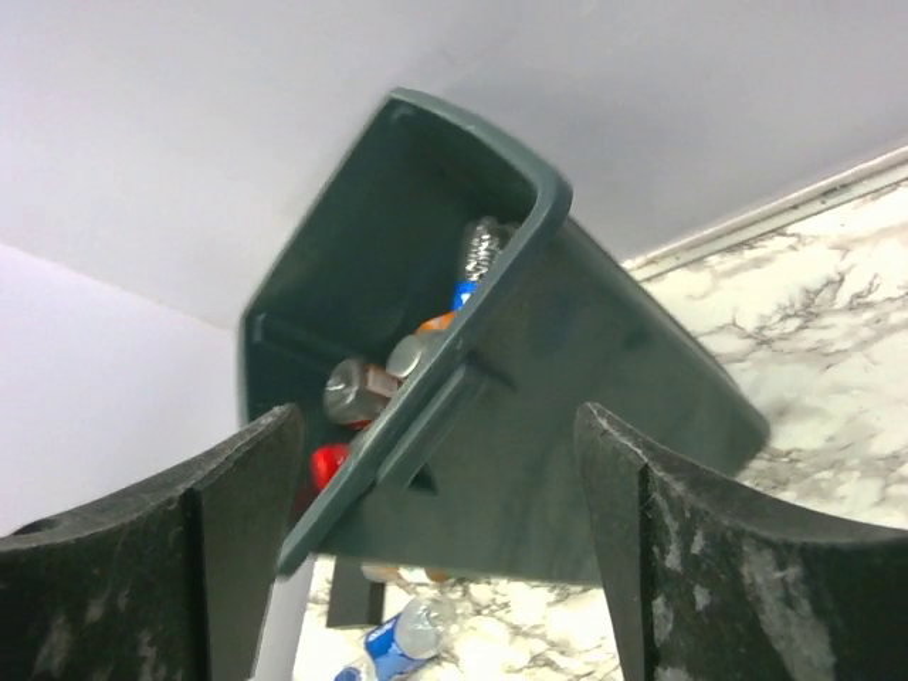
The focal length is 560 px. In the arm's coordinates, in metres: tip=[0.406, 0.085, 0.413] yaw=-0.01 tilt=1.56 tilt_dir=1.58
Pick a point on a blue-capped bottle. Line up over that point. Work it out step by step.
Blue-capped bottle: pixel (487, 237)
Spot straight below the gripper: (884, 634)
Gap right in the image ≈ -0.131 m
Gap up in the image ≈ 0.329 m
Image right, in the arm's axes = (cos(yaw), sin(yaw)) = (cos(-0.01), sin(-0.01)) = (1.000, -0.010)
Image up, in the arm's axes = (-sin(yaw), cos(yaw)) = (0.010, 1.000)
Move = gap right × image right + gap up × image up = -0.131 × (1.000, -0.010) + 0.329 × (0.010, 1.000) = (-0.128, 0.330) m
New position = tip + move = (0.406, 0.085) + (-0.128, 0.330) = (0.278, 0.415) m
Length of the move = √((-0.128)² + 0.330²) = 0.354 m
Lined up to begin with (within 0.02 m)? 0.354 ≥ 0.02, so no
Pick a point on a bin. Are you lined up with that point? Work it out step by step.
Bin: pixel (461, 481)
Spot straight below the gripper: (884, 634)
Gap right in the image ≈ -0.111 m
Gap up in the image ≈ 0.057 m
Image right, in the arm's axes = (cos(yaw), sin(yaw)) = (cos(-0.01), sin(-0.01)) = (1.000, -0.010)
Image up, in the arm's axes = (-sin(yaw), cos(yaw)) = (0.010, 1.000)
Move = gap right × image right + gap up × image up = -0.111 × (1.000, -0.010) + 0.057 × (0.010, 1.000) = (-0.110, 0.058) m
New position = tip + move = (0.406, 0.085) + (-0.110, 0.058) = (0.296, 0.143) m
Length of the move = √((-0.110)² + 0.058²) = 0.124 m
Lined up (within 0.02 m)? 0.124 ≥ 0.02, so no
